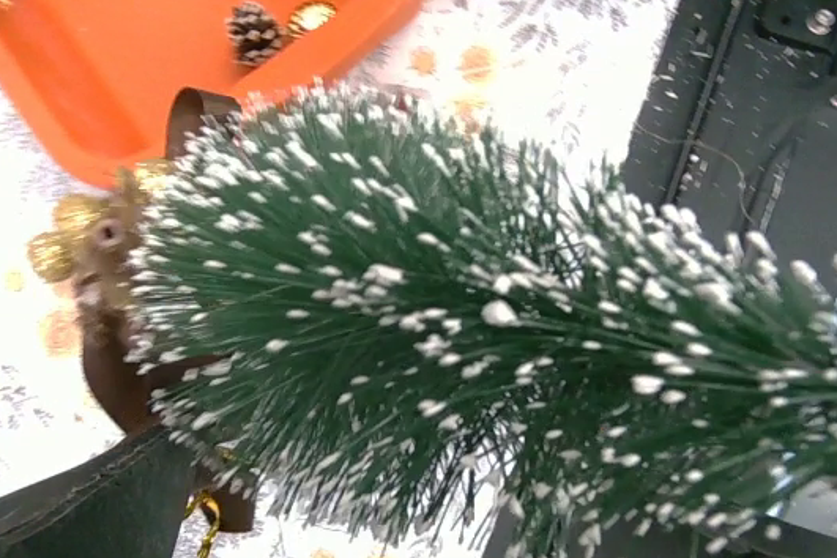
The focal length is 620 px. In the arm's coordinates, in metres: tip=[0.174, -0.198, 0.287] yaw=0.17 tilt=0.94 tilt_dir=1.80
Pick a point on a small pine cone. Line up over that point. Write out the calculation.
Small pine cone: pixel (256, 33)
Going straight down, the gripper lands at: (368, 433)
Gap right in the picture ≈ -0.098 m
Gap up in the picture ≈ 0.246 m
Picture right, in the arm's axes = (cos(yaw), sin(yaw)) = (cos(0.17), sin(0.17)) = (0.986, 0.169)
Picture up, in the arm's axes = (-sin(yaw), cos(yaw)) = (-0.169, 0.986)
Move = gap right · picture right + gap up · picture up = -0.098 · (0.986, 0.169) + 0.246 · (-0.169, 0.986) = (-0.138, 0.226) m
Target = tip + move = (0.174, -0.198) + (-0.138, 0.226) = (0.036, 0.028) m
Length of the move = √((-0.138)² + 0.226²) = 0.265 m
Lined up to begin with (within 0.02 m)? 0.265 ≥ 0.02, so no
